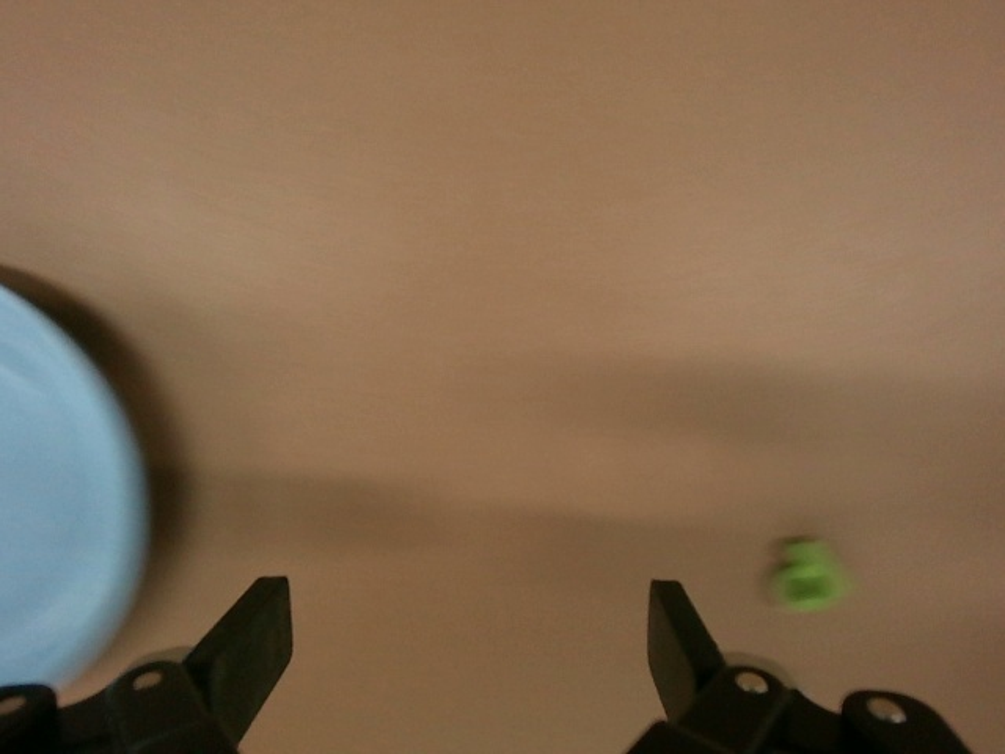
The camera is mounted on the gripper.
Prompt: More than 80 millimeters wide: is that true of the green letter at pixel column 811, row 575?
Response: no

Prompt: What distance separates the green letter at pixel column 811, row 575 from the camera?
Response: 277 millimeters

